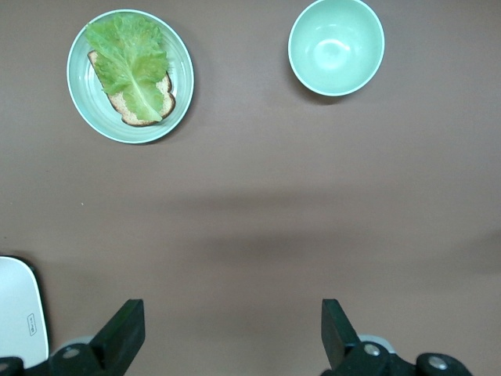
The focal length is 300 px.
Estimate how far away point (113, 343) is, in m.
0.118
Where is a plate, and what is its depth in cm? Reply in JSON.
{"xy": [89, 98], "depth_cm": 48.9}
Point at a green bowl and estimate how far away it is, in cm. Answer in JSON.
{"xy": [337, 38], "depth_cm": 46.2}
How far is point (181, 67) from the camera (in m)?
0.484
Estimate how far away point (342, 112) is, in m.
0.495
